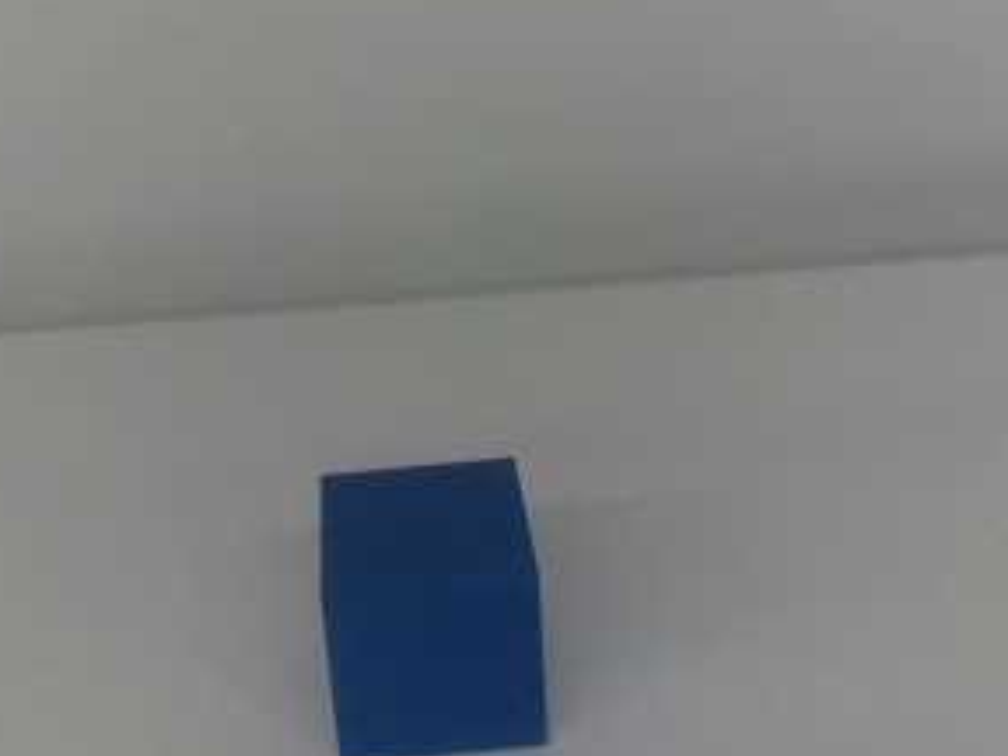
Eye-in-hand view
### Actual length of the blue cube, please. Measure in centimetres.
6.8 centimeters

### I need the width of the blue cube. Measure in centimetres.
4.8 centimeters

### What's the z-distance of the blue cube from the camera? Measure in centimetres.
35.5 centimeters

